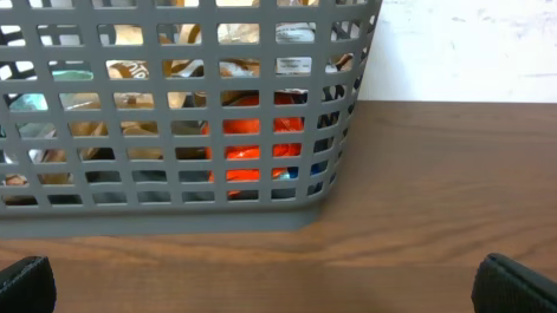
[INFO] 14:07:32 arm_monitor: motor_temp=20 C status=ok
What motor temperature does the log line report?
The log line reports a motor temperature of 20 C.

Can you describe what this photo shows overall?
A grey plastic basket with rectangular holes stands on a brown wood-grain surface, with a pale wall behind it. Through the holes you can see a jumble of wrappers or packets in several colours. Dark gripper tips show at the two lower corners.

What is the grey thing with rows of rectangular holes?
A plastic basket

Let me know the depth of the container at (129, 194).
30.5 centimeters.

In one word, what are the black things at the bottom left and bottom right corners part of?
Gripper

